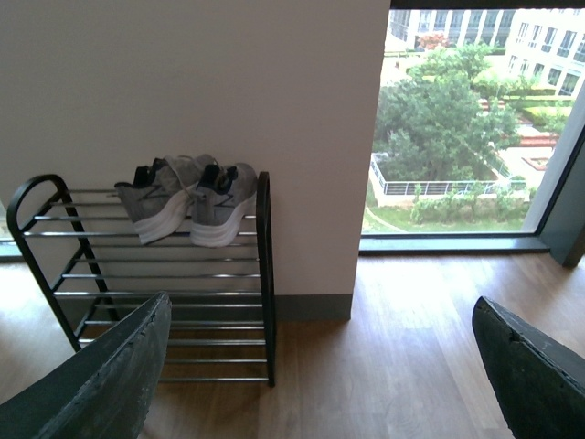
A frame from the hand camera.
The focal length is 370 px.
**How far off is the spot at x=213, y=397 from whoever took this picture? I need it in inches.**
35.1 in

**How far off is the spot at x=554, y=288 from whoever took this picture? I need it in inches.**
49.1 in

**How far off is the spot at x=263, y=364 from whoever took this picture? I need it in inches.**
37.7 in

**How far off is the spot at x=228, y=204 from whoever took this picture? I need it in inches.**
24.1 in

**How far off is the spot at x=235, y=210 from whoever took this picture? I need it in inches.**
24.8 in

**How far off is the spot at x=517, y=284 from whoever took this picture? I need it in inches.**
49.5 in

